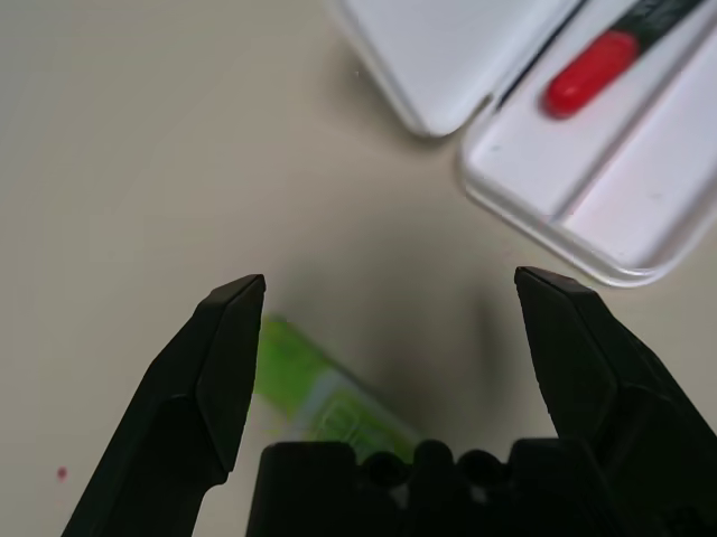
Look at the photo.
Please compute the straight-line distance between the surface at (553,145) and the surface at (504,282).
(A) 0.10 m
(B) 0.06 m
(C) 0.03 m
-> (B) 0.06 m
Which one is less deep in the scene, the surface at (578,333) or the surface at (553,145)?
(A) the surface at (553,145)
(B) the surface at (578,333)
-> (B) the surface at (578,333)
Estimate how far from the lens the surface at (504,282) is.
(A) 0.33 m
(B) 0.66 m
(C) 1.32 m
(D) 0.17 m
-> (D) 0.17 m
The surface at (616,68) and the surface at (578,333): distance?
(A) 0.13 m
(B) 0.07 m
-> (A) 0.13 m
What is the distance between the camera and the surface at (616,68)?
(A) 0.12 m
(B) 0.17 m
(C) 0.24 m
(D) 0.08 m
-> (B) 0.17 m
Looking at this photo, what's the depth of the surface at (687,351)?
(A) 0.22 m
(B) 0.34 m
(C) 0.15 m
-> (C) 0.15 m
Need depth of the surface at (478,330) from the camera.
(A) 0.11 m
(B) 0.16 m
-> (B) 0.16 m
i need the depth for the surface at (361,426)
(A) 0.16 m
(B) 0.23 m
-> (A) 0.16 m
